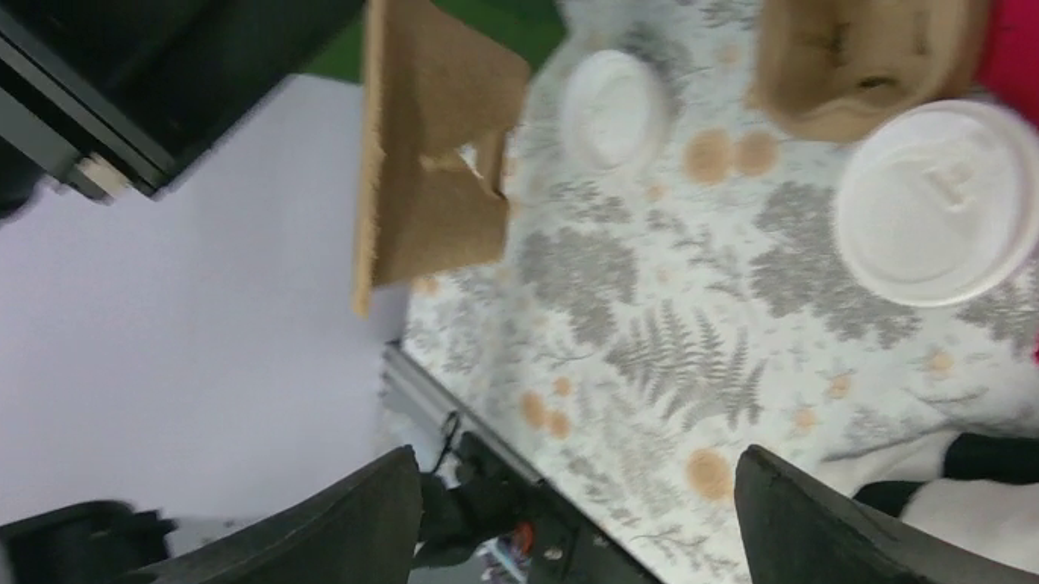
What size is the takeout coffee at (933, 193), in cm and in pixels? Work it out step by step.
Physical span ≈ 8.4 cm
Edges: (874, 134), (1012, 272)
Apparent span = √((1012 - 874)² + (272 - 134)²) = 195 px
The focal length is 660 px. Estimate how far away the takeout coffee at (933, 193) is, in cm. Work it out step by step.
Depth = focal length × physical span / apparent span = 660 × 8.4 / 195 = 28.4 cm
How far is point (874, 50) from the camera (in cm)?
35.5
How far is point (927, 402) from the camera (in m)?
0.388
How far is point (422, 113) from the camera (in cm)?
15.9
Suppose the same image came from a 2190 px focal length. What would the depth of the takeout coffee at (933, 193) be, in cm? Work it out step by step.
Depth = focal length × physical span / apparent span = 2190 × 8.4 / 195 = 94.3 cm
